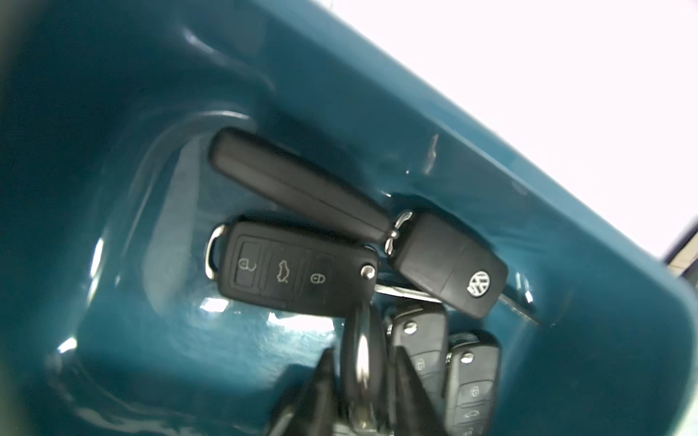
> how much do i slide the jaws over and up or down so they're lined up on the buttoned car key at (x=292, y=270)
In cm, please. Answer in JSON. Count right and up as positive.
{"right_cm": -2.7, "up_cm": 2.7}
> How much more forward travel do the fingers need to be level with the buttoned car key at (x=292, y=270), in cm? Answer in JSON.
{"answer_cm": 1.5}
